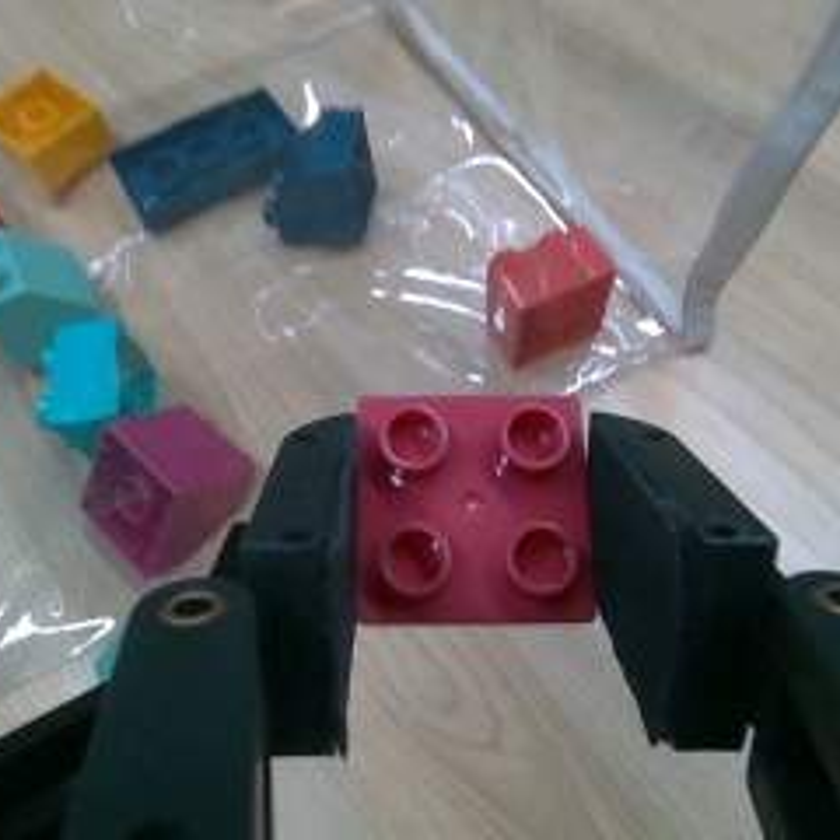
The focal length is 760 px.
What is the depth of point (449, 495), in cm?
10.4
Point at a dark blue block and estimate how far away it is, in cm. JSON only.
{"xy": [215, 152], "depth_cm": 27.1}
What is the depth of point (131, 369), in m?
0.217
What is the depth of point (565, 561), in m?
0.098
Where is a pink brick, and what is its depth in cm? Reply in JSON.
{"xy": [474, 516], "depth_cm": 10.3}
